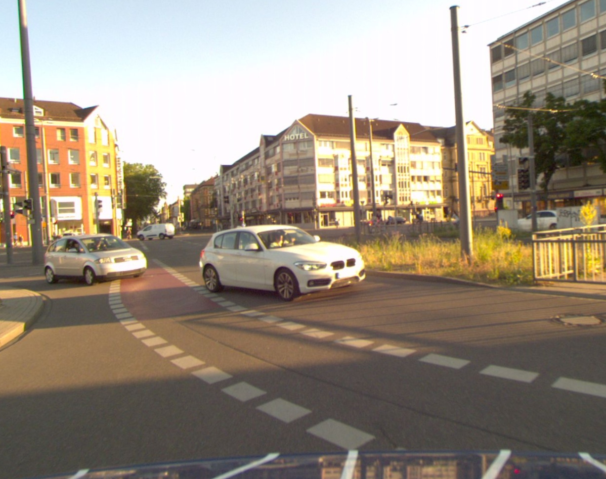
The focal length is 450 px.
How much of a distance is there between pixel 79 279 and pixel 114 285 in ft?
3.07

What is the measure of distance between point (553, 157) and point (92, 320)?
37.8 meters

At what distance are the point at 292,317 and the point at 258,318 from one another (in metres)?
0.62

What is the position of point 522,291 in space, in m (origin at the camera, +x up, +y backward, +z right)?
(-0.91, -7.49, 3.89)

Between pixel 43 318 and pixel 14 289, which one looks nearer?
pixel 43 318

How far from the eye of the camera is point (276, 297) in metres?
8.61

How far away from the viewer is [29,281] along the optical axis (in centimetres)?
1775

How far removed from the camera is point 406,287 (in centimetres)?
882

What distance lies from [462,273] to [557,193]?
114 feet

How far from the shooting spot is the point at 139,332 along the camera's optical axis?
7928mm

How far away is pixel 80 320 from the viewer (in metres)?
9.47

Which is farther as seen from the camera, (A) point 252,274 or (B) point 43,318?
(B) point 43,318

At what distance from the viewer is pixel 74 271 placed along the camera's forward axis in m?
15.0

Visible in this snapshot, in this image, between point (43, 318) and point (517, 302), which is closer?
point (517, 302)

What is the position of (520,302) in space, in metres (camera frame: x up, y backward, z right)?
(-1.00, -6.82, 3.51)

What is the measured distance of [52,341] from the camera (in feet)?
25.9

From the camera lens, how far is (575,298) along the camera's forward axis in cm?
673

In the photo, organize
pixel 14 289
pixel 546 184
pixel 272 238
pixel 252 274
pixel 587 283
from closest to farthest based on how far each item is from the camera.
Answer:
pixel 587 283
pixel 252 274
pixel 272 238
pixel 14 289
pixel 546 184

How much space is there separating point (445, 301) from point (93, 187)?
2724 inches

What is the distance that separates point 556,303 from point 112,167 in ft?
240

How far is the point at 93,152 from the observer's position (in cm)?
7081

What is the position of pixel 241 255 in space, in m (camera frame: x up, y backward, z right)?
(-0.33, -9.72, -1.20)

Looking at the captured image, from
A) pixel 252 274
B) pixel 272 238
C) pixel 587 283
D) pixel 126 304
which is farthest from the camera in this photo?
pixel 126 304
